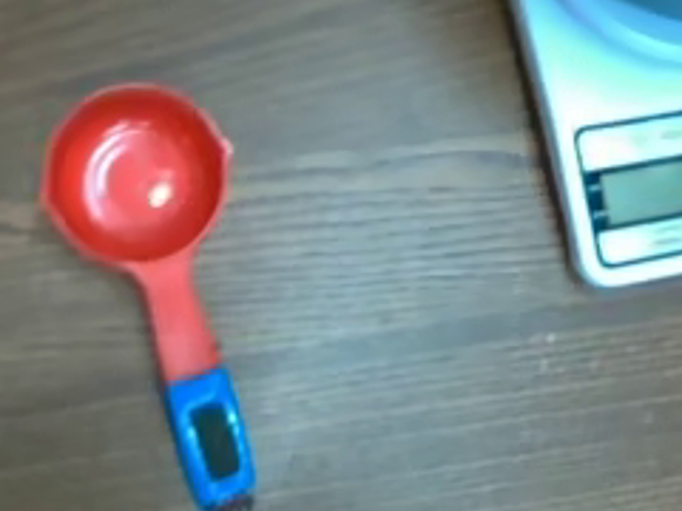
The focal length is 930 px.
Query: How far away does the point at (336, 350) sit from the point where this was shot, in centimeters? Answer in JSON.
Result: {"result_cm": 35.3}
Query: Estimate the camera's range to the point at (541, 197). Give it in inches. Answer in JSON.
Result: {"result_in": 14.7}
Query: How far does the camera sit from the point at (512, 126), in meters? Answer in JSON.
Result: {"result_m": 0.377}
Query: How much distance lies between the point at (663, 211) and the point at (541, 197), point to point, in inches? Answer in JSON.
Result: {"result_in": 1.9}
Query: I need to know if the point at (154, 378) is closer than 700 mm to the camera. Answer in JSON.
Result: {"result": true}
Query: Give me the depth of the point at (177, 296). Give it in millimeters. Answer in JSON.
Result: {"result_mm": 324}
